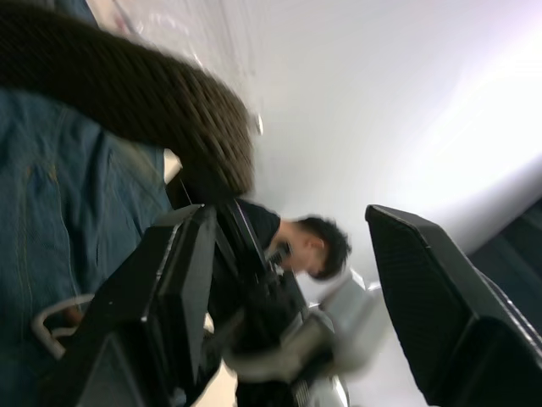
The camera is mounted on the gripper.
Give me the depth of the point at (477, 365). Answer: 5.8 cm
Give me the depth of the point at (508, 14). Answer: 84.5 cm
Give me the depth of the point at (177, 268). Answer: 6.3 cm
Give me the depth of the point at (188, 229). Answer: 7.3 cm
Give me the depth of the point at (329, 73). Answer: 86.9 cm
